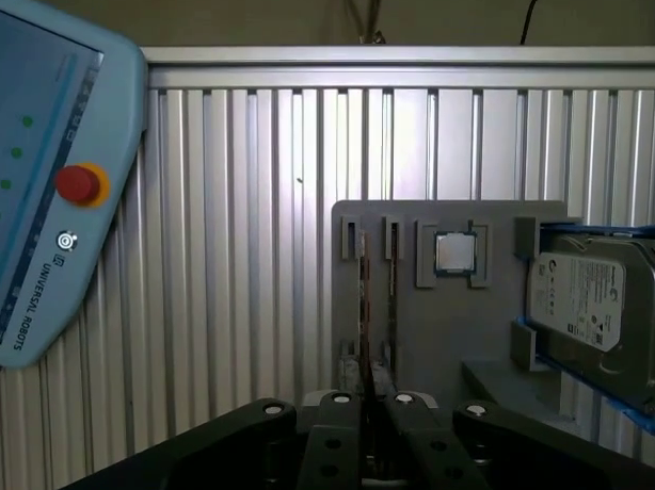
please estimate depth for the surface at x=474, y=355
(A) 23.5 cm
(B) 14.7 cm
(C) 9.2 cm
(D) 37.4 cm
D

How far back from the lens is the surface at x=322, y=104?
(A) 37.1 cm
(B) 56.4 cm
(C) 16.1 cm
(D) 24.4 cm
A

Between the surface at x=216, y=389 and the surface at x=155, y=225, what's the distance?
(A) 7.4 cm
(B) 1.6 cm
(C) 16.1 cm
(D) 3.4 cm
C

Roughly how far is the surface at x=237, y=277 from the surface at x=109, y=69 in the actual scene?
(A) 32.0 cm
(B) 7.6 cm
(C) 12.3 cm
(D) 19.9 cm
D

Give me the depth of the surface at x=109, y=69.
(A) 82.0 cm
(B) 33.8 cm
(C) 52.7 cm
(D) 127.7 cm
B

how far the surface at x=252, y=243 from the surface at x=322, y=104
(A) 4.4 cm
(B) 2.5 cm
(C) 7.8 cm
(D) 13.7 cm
D

